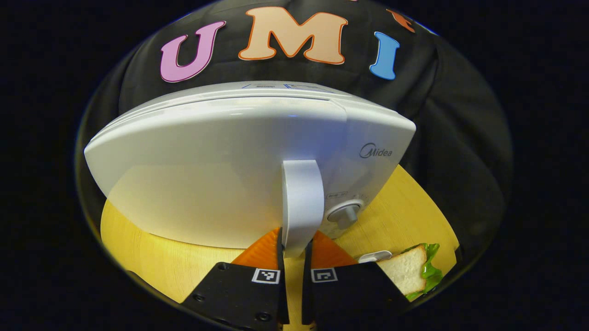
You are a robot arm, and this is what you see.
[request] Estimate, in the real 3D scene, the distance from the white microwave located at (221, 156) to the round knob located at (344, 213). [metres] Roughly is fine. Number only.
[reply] 0.12
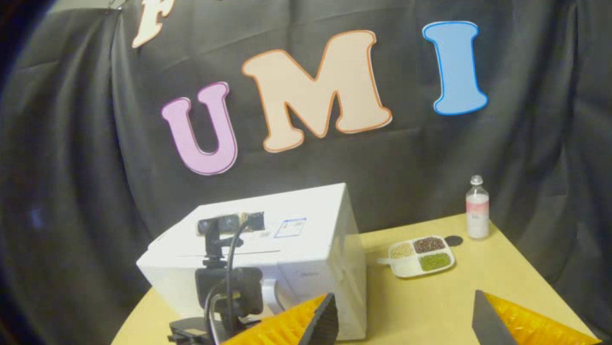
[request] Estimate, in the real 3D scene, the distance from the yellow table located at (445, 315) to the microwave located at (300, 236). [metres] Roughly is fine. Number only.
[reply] 0.33
